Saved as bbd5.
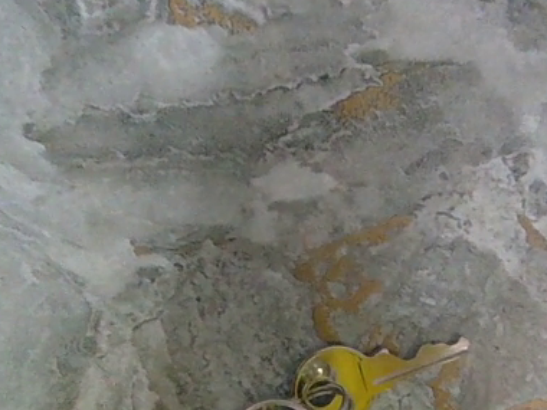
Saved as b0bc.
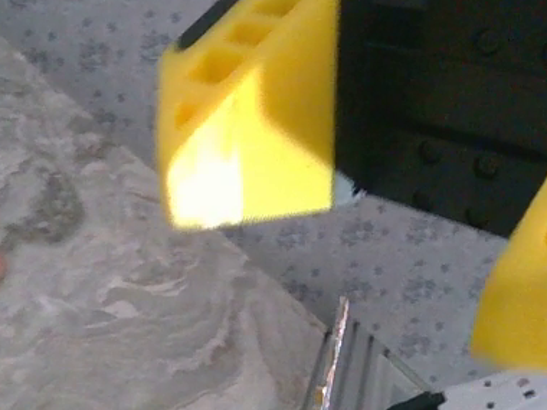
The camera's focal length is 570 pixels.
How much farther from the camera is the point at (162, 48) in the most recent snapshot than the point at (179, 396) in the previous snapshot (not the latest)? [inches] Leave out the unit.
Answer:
25.3
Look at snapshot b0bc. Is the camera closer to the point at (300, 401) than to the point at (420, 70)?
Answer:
No
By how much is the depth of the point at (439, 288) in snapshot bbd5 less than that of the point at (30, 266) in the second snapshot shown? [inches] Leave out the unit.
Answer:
15.1
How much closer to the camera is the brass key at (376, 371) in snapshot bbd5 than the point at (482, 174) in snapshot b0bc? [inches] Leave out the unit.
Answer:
2.1
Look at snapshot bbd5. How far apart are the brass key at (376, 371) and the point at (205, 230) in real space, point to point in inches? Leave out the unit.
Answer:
1.4
